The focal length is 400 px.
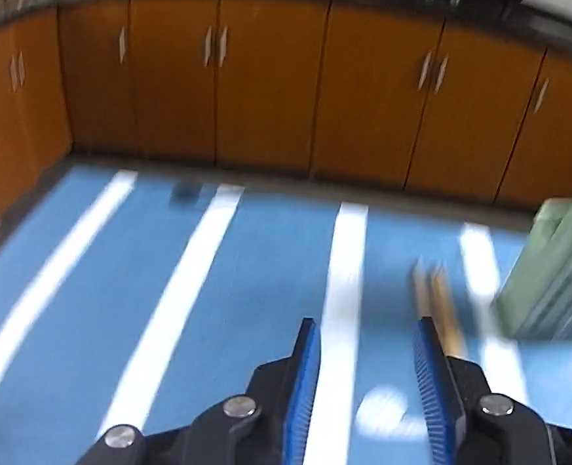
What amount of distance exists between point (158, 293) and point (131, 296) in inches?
0.94

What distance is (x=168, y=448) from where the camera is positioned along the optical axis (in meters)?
0.074

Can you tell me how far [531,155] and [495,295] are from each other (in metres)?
1.259

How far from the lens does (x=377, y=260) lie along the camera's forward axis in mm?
357

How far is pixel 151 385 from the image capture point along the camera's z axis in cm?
25.3

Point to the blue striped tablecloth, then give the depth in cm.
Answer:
(61, 369), 25.3 cm

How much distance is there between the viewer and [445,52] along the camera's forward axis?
1150mm

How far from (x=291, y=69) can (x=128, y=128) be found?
747 mm

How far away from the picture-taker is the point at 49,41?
1319 mm

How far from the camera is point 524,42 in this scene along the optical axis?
41.31 inches

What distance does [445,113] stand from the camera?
1278 mm

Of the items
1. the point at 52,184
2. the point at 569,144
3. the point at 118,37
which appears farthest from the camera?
the point at 52,184

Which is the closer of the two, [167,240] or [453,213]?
[167,240]

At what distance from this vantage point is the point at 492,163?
1355 mm

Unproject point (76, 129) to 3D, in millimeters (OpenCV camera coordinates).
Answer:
(-977, -454, 1627)

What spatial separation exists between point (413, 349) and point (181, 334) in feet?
0.569

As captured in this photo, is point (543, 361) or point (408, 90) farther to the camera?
point (408, 90)

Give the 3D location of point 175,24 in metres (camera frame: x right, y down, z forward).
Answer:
(-0.426, -0.724, 1.265)
